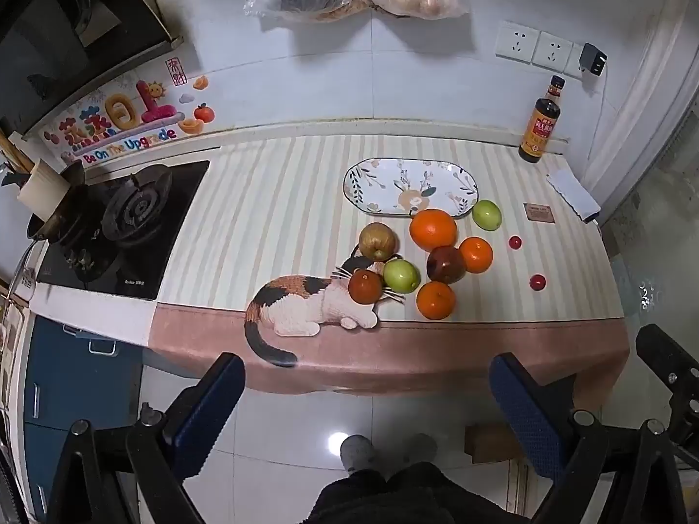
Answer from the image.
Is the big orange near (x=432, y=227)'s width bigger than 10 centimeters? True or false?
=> false
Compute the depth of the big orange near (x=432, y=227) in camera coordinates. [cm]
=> 49.3 centimeters
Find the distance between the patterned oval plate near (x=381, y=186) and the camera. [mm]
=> 608 millimeters
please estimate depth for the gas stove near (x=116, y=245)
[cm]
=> 56.5 centimeters
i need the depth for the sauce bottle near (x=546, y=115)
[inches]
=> 20.7 inches
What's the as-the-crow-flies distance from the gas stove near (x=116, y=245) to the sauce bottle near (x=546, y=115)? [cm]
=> 109.2 centimeters
